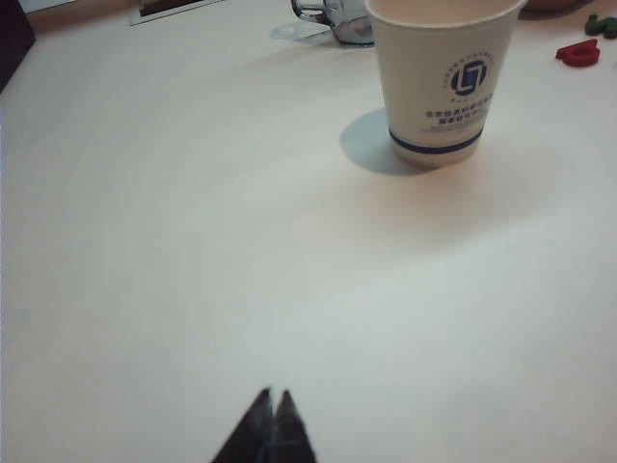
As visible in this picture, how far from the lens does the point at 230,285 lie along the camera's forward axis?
8.66 inches

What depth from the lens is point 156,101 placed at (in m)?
0.363

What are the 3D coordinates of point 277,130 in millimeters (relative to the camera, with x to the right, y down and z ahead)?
(-28, -72, 309)

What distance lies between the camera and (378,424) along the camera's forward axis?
16.5 centimetres

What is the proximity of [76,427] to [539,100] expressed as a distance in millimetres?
315

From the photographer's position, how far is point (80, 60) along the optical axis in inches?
17.58

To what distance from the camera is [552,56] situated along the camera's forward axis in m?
0.323

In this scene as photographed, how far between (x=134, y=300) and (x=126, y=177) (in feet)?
0.355

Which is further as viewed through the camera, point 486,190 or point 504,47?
point 486,190

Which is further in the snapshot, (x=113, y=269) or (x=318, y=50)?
(x=318, y=50)

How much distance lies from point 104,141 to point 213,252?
0.530 ft

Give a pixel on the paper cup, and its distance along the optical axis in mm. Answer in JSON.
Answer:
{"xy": [439, 81], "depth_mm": 218}

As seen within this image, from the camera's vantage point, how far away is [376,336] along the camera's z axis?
0.190m

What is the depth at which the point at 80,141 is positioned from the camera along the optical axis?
33.7 centimetres

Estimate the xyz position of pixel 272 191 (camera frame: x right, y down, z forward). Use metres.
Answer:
(-0.027, -0.025, 0.265)

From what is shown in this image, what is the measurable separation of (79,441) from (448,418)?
0.146 m

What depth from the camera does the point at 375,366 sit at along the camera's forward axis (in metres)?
0.181

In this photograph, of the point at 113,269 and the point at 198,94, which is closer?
the point at 113,269
